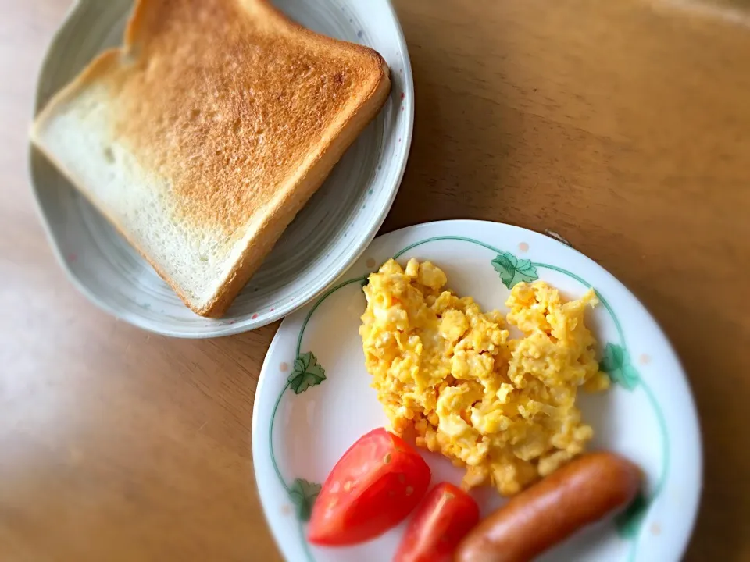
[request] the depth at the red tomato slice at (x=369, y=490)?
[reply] Approximately 31.1 centimeters.
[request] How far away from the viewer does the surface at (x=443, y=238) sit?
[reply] Close to 32.8 centimeters.
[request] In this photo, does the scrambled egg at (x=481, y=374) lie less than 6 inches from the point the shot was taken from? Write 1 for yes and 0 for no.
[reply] 0
